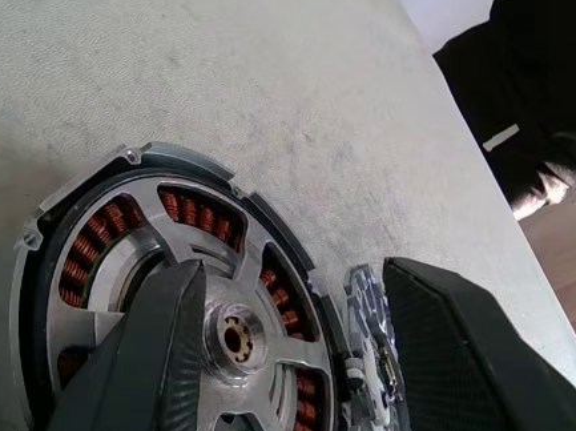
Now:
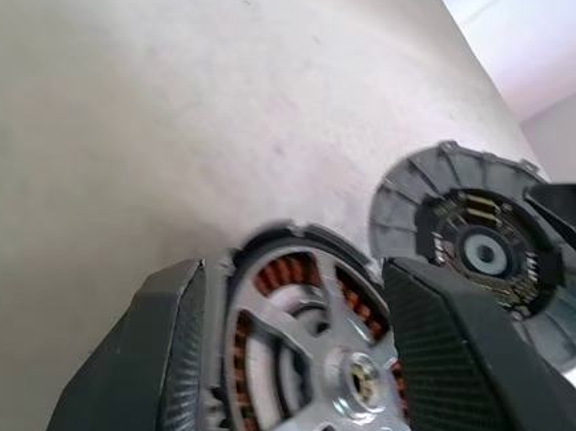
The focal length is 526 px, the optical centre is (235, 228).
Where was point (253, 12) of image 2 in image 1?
out of view
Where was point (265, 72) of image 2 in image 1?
out of view
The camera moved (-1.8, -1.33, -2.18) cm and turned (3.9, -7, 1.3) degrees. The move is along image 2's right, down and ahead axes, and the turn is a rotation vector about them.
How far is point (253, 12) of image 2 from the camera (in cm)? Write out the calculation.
Match in image 1: out of view, so can't triangulate
Depth by eye ≈ 26.6 cm
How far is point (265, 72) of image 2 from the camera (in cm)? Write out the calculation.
Match in image 1: out of view, so can't triangulate
Depth by eye ≈ 24.1 cm
